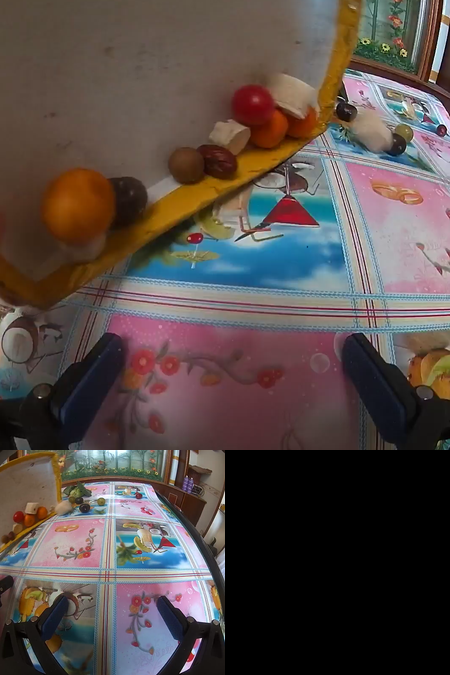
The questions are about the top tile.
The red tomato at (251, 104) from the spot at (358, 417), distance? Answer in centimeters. My estimate is 17.7cm.
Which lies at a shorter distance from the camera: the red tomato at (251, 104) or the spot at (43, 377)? Looks like the spot at (43, 377).
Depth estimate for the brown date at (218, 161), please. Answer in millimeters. I'd estimate 153mm.
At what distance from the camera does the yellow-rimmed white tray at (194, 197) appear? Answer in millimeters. The yellow-rimmed white tray at (194, 197) sits about 148mm away.
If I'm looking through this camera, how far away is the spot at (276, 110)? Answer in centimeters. Close to 16.7cm.
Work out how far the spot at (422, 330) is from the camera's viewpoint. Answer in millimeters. Roughly 103mm from the viewpoint.
